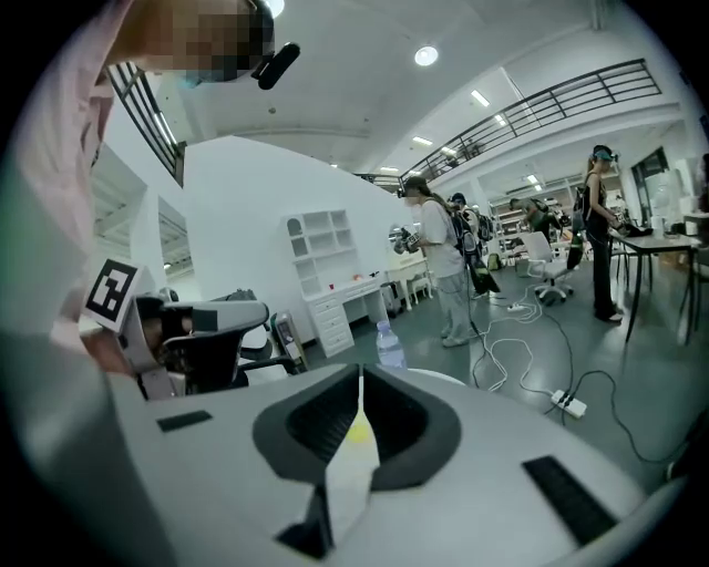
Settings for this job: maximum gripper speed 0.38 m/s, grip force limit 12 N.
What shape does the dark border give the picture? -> Rounded, like a fisheye view
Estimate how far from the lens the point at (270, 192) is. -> About 2.1 m
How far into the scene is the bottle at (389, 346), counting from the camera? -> About 0.4 m
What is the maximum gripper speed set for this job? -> 0.38 m/s
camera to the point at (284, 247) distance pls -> About 2.2 m
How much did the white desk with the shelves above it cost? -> I can't tell its price from the photo.
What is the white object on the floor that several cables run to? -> A power strip
